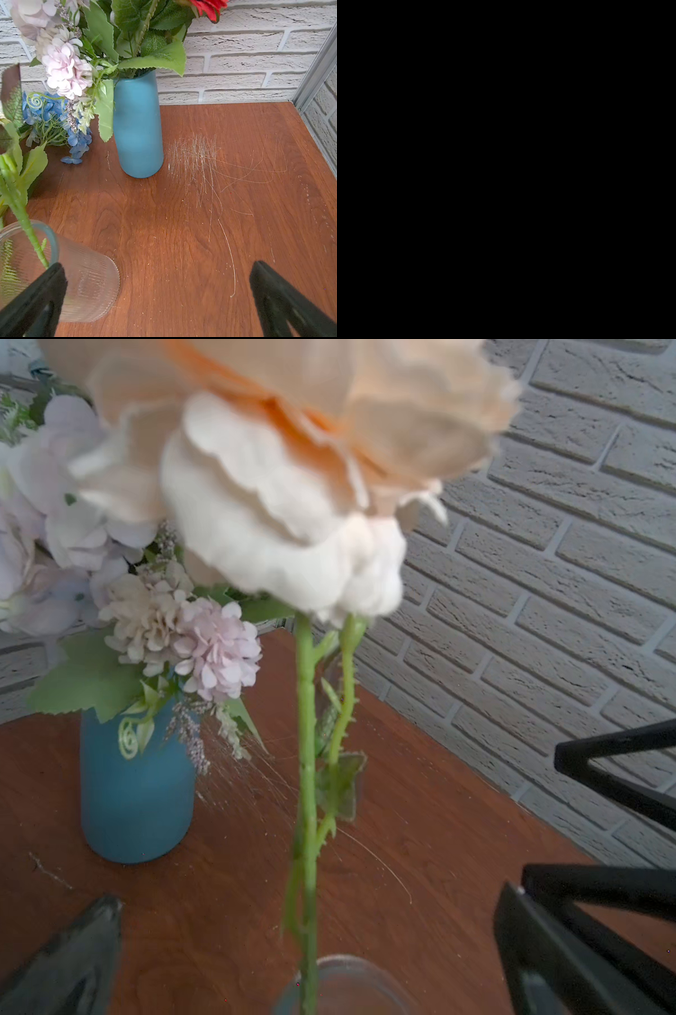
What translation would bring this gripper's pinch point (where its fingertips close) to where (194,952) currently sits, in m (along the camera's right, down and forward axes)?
(-0.111, 0.157, 0.203)

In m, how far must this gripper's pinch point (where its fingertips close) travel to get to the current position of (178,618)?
0.11

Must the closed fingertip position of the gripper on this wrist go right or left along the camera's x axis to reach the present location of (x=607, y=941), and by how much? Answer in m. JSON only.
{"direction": "right", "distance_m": 0.094}

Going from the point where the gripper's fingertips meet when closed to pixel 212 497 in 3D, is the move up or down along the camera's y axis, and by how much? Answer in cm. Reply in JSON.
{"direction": "up", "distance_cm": 7.8}

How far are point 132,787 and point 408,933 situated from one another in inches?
11.45

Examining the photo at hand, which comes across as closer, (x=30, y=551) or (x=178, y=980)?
(x=30, y=551)

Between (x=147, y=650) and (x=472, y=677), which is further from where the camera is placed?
(x=472, y=677)

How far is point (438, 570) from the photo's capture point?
0.59 m

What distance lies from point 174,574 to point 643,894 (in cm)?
18.7

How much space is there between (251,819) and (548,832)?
41.5cm

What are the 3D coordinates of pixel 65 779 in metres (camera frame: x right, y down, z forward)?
(-0.283, 0.100, 0.368)

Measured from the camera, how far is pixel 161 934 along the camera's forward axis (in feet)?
0.97

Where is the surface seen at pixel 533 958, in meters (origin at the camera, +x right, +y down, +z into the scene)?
(0.040, 0.055, 0.080)

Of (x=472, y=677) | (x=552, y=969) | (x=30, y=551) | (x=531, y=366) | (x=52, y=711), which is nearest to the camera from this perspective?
(x=552, y=969)

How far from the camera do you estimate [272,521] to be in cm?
5.5

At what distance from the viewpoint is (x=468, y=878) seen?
0.44 m

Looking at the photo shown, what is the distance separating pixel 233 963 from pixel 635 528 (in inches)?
22.98

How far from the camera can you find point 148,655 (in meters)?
0.15

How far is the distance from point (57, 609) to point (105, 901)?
11.3 centimetres

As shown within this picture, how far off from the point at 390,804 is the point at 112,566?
1.388 feet

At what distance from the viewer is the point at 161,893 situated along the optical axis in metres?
0.32

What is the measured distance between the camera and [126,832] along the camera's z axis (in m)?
0.30

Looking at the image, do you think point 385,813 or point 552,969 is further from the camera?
point 385,813

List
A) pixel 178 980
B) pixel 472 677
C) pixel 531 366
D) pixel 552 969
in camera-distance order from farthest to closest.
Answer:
1. pixel 472 677
2. pixel 531 366
3. pixel 178 980
4. pixel 552 969

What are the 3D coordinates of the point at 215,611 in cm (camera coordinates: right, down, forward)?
(-5.0, -2.4, 15.0)

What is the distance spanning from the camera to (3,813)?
32.3 centimetres

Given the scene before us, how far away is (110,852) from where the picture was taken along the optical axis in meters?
0.31
